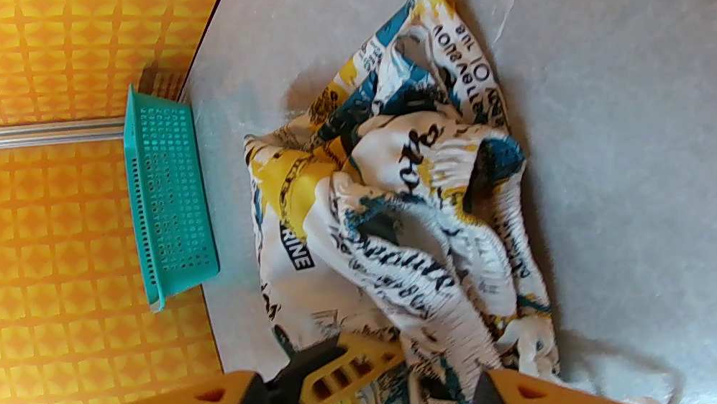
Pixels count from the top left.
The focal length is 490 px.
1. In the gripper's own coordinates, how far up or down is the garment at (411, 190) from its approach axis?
Down: 1.4 inches.
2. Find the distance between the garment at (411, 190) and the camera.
Around 8.5 inches.
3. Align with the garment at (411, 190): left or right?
Right.
